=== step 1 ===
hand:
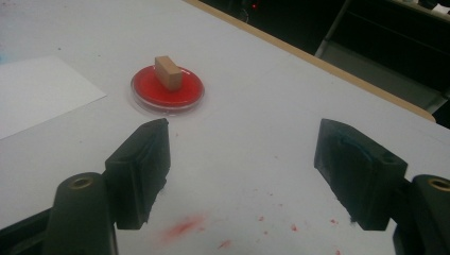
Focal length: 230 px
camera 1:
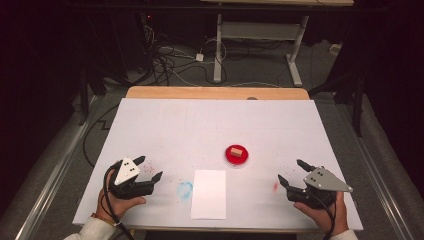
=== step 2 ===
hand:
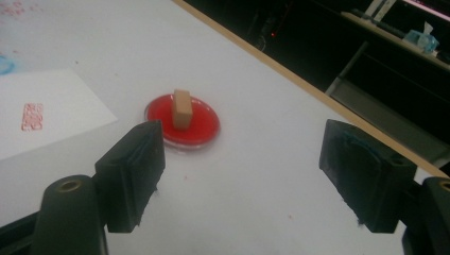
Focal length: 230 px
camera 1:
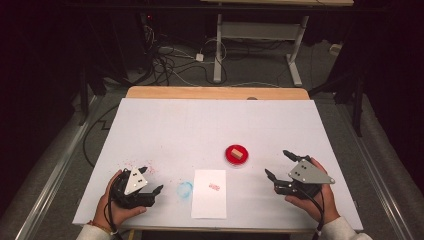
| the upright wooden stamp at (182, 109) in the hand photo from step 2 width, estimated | 1.6 centimetres |
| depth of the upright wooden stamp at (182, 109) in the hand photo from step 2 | 21.2 centimetres |
